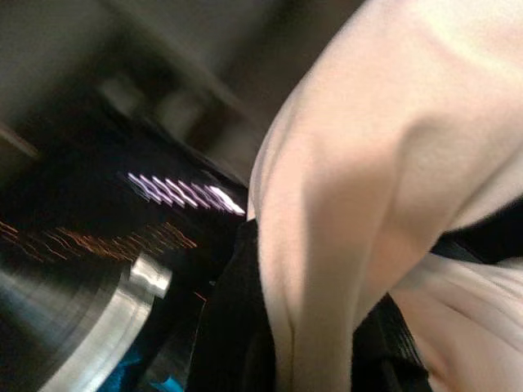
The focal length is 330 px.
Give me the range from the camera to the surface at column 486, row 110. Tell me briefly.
I'd say 6.3 centimeters.
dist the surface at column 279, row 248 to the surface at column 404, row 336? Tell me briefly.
Close to 2.9 centimeters.
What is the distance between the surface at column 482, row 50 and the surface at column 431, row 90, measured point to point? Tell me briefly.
The distance is about 1.5 centimeters.
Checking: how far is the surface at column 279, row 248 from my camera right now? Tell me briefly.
I'd estimate 6.2 centimeters.
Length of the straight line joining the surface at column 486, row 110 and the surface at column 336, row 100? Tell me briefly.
About 2.8 centimeters apart.
